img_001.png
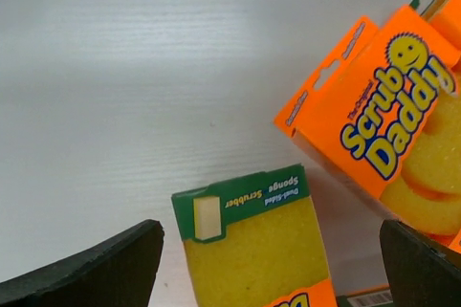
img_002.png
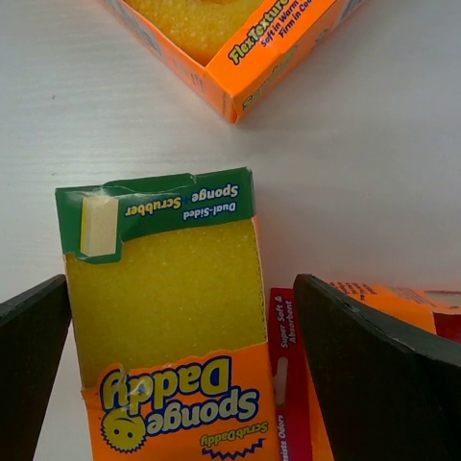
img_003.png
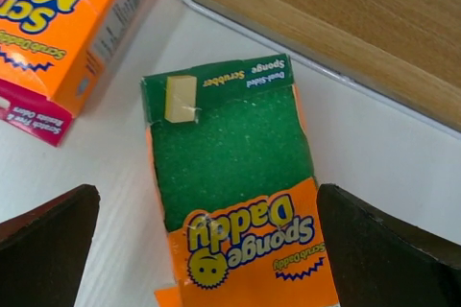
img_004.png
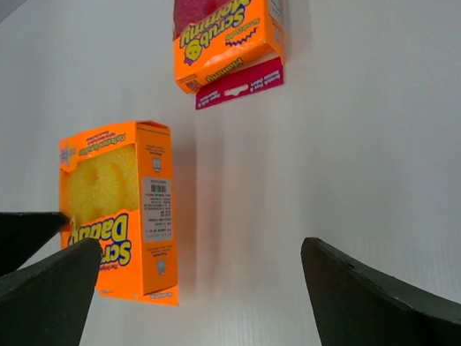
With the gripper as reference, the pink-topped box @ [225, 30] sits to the right.
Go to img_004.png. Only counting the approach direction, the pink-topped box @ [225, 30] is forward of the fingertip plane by 23.1 centimetres.
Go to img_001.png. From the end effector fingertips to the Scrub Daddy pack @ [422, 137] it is 12.7 centimetres.
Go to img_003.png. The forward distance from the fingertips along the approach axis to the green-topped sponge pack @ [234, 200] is 0.6 centimetres.
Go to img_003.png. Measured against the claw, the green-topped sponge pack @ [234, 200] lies right.
